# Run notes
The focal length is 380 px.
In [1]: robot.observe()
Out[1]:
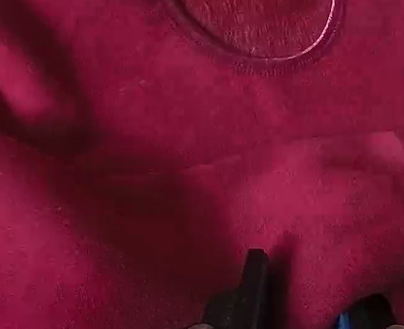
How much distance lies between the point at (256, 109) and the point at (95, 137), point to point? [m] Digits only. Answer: 0.070
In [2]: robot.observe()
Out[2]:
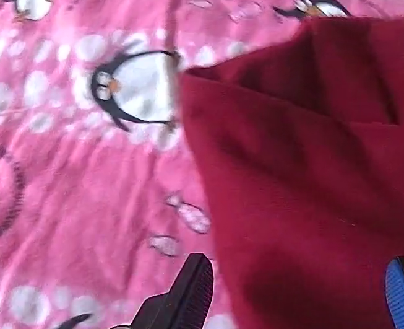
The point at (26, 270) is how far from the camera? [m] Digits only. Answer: 0.151
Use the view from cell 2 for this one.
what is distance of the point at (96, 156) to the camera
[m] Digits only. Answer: 0.184
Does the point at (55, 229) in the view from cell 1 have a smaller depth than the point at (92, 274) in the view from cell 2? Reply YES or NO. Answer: YES
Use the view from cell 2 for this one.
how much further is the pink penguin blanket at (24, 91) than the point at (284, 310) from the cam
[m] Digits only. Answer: 0.070
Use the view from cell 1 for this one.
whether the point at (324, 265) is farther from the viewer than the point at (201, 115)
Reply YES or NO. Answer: NO
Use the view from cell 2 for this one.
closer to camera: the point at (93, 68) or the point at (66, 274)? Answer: point at (66, 274)
